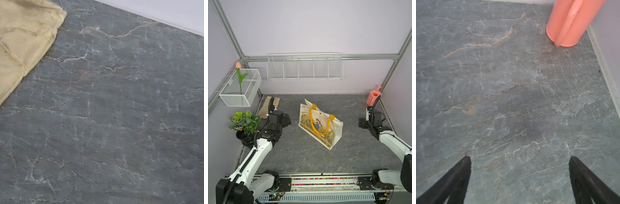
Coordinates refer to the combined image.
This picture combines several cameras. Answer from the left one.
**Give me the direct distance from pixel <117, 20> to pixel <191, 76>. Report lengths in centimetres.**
Estimated: 14.5 centimetres.

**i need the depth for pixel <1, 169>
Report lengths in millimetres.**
I'd say 302 millimetres.

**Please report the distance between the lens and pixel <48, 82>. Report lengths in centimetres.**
About 38.4 centimetres from the camera.

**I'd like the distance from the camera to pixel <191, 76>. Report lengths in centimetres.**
Estimated at 44.7 centimetres.

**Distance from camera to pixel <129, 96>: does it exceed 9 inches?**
Yes.

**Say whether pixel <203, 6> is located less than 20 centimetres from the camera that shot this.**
No.

